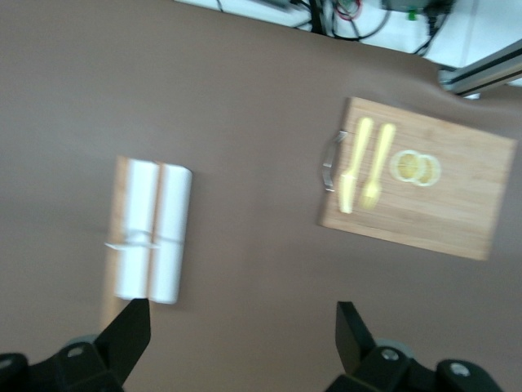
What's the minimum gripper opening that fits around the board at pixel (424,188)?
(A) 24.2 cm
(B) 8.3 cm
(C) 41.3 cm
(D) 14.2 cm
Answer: A
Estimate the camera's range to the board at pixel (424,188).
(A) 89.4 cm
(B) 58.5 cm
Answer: B
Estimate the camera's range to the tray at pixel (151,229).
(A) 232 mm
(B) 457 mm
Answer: B
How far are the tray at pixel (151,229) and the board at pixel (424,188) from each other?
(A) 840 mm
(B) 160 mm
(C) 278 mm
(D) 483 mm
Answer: D
